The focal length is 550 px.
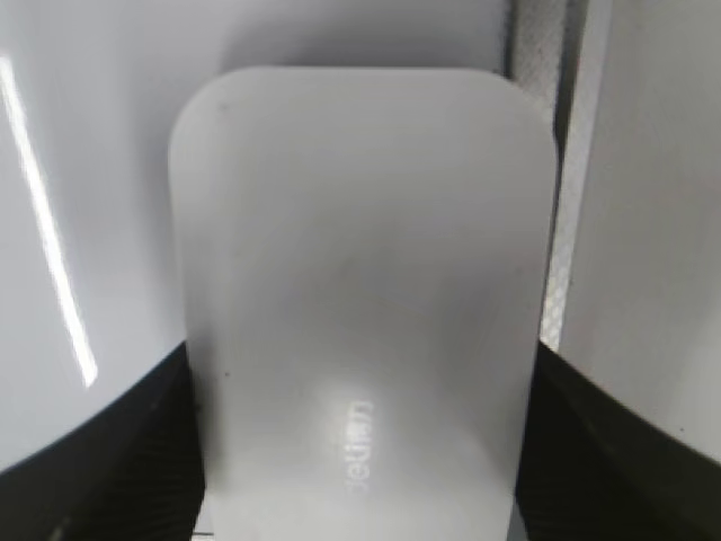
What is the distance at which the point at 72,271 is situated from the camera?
14.7cm

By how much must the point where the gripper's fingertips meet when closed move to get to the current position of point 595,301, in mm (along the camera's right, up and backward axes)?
(64, 12, -29)

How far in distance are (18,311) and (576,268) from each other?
151mm

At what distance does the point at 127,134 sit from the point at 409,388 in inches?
3.51

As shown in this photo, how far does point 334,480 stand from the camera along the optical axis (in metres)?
0.103

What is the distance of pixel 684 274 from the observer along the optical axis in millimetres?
146

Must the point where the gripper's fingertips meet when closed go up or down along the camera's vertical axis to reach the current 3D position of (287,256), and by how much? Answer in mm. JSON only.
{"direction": "up", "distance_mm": 24}

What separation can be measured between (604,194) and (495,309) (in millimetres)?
63

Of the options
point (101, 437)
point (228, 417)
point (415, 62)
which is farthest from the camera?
point (415, 62)

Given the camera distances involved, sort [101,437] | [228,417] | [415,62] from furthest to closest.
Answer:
1. [415,62]
2. [228,417]
3. [101,437]

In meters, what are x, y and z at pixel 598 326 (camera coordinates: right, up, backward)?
(0.065, -0.021, -0.153)

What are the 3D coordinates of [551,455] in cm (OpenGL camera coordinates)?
(3.0, -3.3, -8.9)

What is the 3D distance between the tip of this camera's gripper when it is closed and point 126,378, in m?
0.078

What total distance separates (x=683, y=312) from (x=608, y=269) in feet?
0.083

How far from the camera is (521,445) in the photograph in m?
0.102

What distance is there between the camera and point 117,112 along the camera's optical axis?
0.426 feet

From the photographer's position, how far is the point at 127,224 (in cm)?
14.1

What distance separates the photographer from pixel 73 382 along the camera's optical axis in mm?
162

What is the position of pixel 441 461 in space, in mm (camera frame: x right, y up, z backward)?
(14, -39, -102)

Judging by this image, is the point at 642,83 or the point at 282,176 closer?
the point at 282,176

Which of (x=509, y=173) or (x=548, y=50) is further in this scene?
(x=548, y=50)

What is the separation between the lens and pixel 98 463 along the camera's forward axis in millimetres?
72

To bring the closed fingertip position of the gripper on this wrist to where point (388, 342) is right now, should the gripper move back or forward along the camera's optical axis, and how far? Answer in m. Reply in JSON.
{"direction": "back", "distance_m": 0.027}

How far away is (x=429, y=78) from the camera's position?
0.082 m

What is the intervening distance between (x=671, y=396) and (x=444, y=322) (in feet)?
0.349

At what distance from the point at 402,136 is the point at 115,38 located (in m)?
0.078

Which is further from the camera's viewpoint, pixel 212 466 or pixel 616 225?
pixel 616 225
